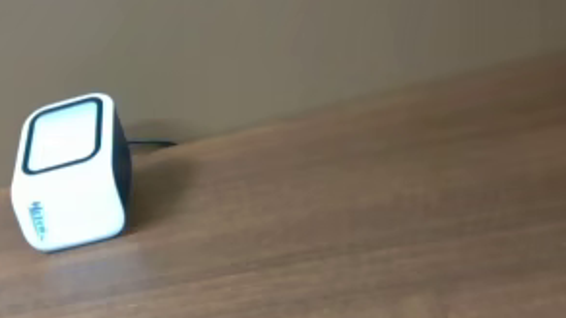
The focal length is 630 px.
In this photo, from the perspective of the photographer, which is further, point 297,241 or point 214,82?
point 214,82

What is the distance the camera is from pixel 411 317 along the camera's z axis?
14.20 inches

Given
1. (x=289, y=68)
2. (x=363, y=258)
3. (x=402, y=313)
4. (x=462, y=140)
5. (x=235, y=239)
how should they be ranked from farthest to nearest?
(x=289, y=68)
(x=462, y=140)
(x=235, y=239)
(x=363, y=258)
(x=402, y=313)

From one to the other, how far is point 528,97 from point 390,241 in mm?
216

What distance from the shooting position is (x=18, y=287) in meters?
0.470

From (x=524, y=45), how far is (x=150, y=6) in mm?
351

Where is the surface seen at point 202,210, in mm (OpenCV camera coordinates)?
(-67, 42, 515)

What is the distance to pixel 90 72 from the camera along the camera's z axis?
0.603 metres

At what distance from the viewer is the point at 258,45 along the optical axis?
1.976 feet

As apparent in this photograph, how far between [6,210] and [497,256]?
1.487 feet

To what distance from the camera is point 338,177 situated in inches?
20.13

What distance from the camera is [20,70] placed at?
59.6cm

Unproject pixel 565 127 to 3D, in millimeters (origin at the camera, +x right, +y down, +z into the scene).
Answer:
(209, -24, 504)

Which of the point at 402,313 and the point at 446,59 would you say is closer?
the point at 402,313

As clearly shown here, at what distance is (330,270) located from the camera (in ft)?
1.351

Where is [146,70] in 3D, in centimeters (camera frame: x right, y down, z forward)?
(-13.5, -8.7, 60.6)

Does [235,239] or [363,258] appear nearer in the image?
[363,258]

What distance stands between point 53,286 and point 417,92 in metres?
0.374

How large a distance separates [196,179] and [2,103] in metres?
0.225

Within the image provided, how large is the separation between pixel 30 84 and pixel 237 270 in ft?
1.045

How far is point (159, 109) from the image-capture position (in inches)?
24.62

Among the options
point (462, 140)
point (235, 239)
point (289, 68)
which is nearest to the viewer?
point (235, 239)

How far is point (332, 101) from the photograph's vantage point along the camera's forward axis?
2.081ft
